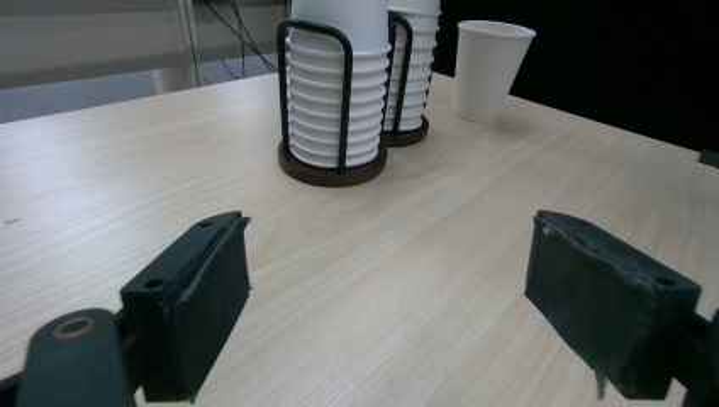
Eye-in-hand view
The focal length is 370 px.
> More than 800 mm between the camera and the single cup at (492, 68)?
Nope.
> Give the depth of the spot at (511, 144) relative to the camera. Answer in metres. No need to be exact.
That's 0.38 m.
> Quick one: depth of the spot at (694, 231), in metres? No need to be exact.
About 0.28 m from the camera.
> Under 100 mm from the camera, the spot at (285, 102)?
Nope.
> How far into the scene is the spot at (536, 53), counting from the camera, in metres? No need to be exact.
Approximately 0.67 m.
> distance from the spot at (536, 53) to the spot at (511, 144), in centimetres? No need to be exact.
About 39 cm, straight-line.
